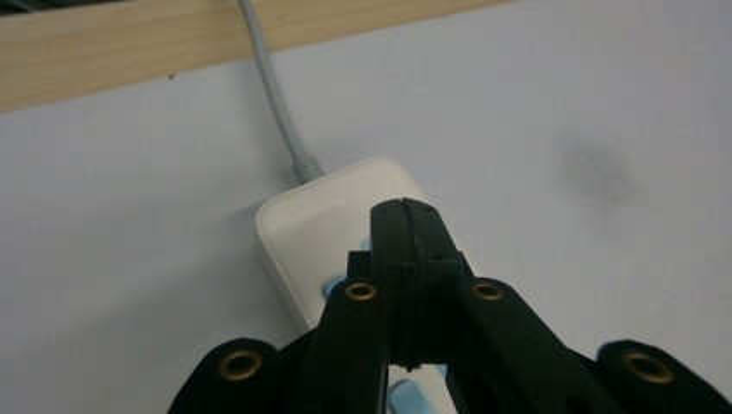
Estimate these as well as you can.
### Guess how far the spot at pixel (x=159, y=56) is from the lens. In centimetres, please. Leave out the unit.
22.6

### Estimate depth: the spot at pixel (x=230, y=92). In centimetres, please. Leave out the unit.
20.3

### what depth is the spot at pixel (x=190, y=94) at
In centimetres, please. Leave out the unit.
19.6

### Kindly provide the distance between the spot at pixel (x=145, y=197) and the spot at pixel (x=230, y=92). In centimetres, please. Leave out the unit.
7.3

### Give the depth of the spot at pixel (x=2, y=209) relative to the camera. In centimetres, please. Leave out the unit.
15.2

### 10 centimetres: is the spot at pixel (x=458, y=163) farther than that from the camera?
Yes

